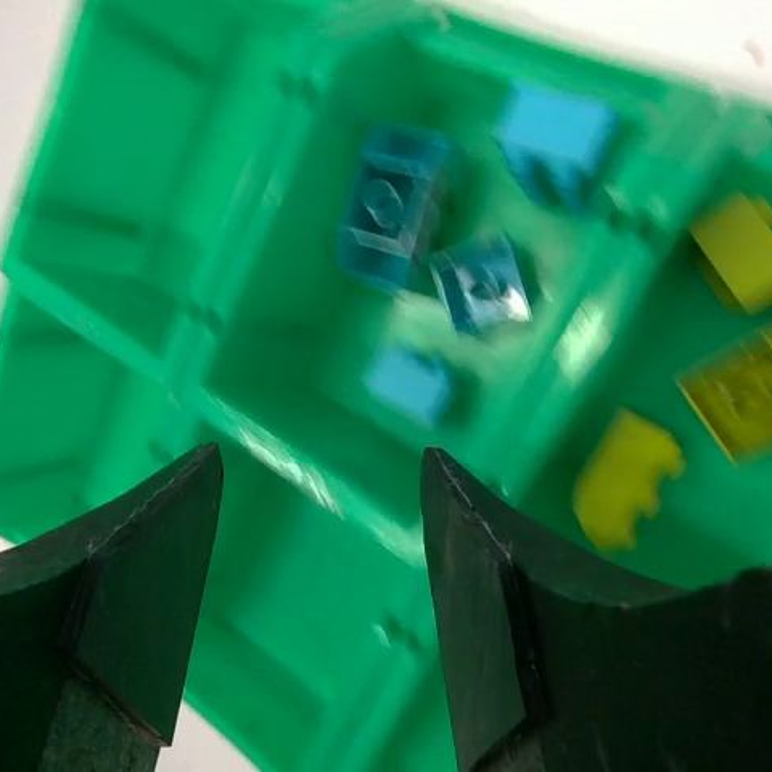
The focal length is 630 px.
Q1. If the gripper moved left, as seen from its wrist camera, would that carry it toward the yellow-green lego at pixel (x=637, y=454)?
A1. no

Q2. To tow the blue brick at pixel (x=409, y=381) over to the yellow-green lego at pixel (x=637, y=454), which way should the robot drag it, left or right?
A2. right

